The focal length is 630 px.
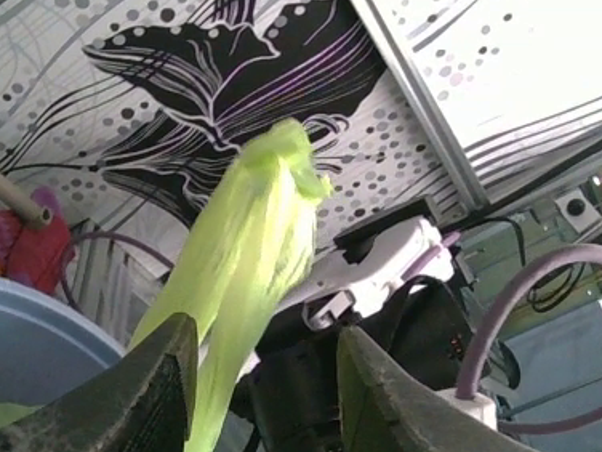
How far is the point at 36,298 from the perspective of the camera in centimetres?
23.0

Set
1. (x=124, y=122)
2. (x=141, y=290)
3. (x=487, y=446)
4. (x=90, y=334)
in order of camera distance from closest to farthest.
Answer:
1. (x=487, y=446)
2. (x=90, y=334)
3. (x=124, y=122)
4. (x=141, y=290)

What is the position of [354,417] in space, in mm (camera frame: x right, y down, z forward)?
(10, 35, 113)

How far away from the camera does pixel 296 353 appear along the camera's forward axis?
0.355m

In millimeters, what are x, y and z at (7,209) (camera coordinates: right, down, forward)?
(-334, -19, 692)

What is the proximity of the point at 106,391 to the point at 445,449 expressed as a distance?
0.051 m

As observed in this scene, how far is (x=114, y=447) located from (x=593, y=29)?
31.97 inches

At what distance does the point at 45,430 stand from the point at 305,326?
298 millimetres

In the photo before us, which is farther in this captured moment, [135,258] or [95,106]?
[135,258]

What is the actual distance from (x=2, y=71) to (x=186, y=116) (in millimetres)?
217

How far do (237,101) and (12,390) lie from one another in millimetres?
565

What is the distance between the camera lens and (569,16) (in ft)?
2.429

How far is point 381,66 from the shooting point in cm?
75.5

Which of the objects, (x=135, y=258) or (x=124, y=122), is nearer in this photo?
(x=124, y=122)

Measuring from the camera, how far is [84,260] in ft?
2.614

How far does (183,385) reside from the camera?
12.6 cm

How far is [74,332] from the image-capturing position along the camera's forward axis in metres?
0.248

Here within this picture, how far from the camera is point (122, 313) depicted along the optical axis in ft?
2.654

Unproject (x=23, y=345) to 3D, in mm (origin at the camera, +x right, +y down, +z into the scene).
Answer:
(-110, 47, 238)

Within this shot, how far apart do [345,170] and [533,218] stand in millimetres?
282

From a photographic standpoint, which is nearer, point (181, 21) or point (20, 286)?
point (20, 286)

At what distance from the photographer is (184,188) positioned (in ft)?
2.734

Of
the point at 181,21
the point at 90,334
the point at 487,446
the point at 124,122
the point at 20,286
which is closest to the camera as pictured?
the point at 487,446
